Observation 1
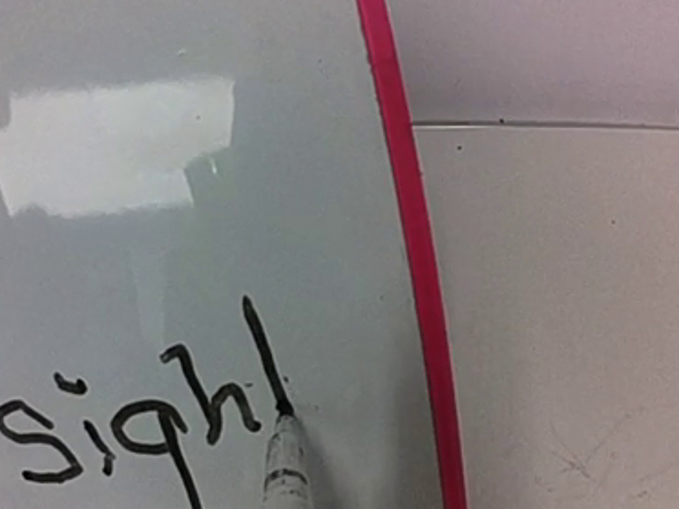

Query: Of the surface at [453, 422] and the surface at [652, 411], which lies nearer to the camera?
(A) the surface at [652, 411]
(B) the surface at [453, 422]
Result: (B)
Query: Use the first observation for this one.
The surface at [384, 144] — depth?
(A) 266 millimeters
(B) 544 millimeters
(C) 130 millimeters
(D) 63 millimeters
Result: (C)
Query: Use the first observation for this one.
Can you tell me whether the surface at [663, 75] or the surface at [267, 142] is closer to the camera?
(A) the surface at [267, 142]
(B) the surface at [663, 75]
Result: (A)
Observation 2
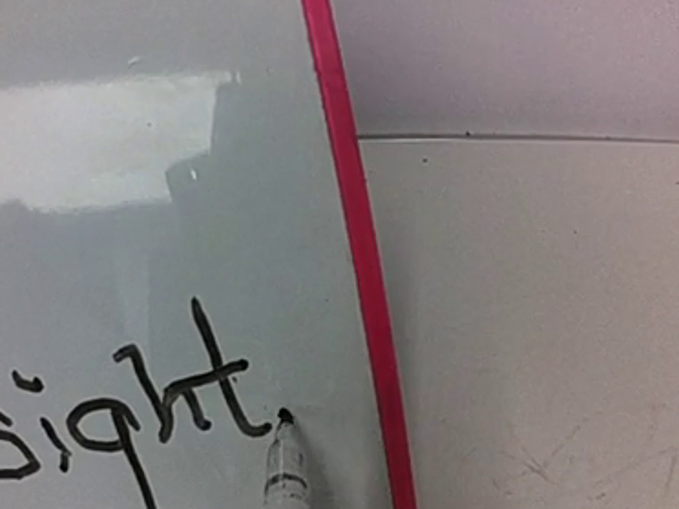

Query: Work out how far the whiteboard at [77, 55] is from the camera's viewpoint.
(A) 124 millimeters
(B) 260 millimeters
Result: (A)
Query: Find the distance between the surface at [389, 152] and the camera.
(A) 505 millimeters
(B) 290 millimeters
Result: (A)
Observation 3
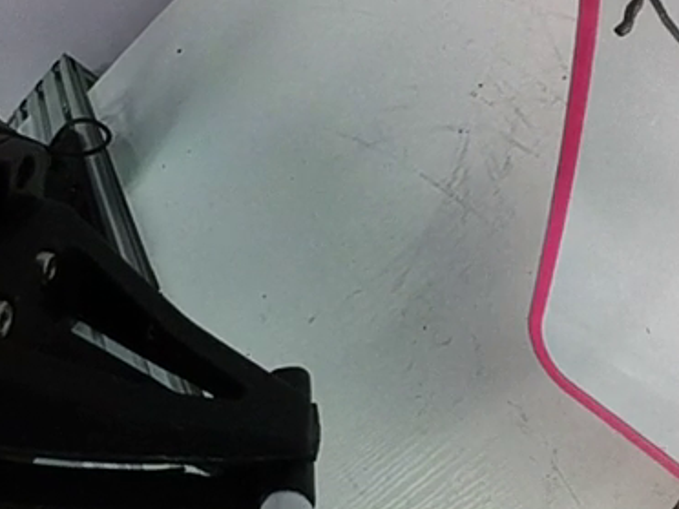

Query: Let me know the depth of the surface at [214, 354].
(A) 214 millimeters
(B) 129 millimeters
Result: (B)
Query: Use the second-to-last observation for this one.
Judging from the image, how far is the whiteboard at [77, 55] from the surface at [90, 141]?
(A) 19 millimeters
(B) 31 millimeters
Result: (A)
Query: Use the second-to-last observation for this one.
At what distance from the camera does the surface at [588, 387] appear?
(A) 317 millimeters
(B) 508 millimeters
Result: (A)
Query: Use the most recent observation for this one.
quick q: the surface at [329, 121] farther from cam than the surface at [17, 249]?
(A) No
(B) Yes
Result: (B)
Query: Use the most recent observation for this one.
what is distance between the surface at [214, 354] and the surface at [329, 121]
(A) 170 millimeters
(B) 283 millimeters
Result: (B)
